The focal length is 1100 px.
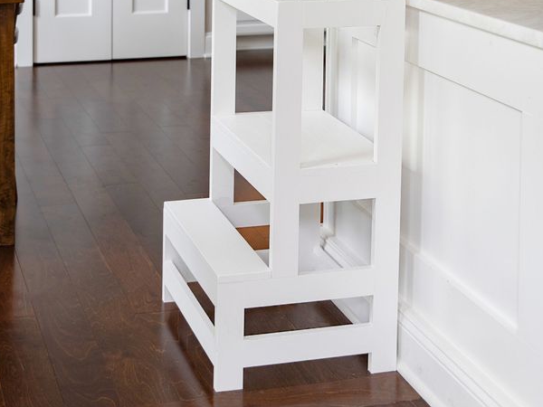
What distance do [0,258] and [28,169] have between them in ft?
3.26

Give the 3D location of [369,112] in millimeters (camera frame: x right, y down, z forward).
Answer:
(240, -223, 2693)

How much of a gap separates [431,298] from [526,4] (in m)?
0.68

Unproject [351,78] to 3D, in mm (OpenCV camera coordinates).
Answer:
(204, -319, 2803)

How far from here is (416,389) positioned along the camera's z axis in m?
2.43

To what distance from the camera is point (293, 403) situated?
93.7 inches

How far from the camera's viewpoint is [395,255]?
8.10 ft

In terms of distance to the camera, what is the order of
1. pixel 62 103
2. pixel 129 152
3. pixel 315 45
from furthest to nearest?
pixel 62 103, pixel 129 152, pixel 315 45

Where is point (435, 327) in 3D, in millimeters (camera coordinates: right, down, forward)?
(361, 273, 2418)

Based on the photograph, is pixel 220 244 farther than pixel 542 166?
Yes

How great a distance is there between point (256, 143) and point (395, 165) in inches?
13.7

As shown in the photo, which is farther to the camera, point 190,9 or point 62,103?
point 190,9

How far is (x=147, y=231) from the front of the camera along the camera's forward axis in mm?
3522

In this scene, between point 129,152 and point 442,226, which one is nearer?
point 442,226

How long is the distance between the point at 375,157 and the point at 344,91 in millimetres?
511

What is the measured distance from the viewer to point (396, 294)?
8.20 ft

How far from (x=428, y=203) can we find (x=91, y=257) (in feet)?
4.03

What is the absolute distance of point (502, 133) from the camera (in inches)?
81.1

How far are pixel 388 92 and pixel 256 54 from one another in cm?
441

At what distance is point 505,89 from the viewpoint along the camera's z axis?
2007mm

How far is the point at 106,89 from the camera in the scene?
5748mm

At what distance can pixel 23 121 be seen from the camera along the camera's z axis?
497 cm

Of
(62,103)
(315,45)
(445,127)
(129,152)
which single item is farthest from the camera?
(62,103)
